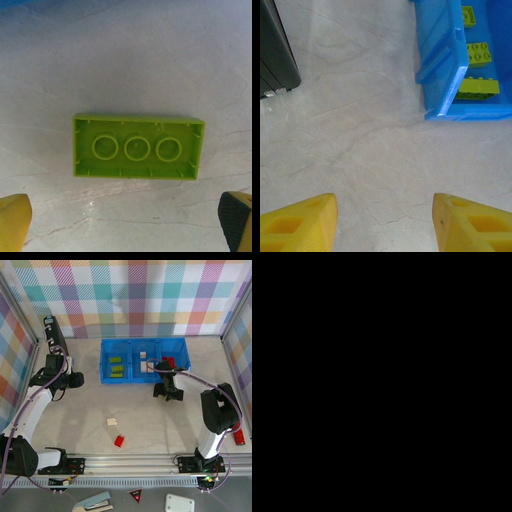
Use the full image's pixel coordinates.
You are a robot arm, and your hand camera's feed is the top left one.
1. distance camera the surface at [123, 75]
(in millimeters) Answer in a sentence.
The range from the camera to the surface at [123, 75] is 106 mm.
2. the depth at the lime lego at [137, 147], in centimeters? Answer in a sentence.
The lime lego at [137, 147] is at a depth of 11 cm.
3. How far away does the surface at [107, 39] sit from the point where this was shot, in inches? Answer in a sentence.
The surface at [107, 39] is at a depth of 4 in.
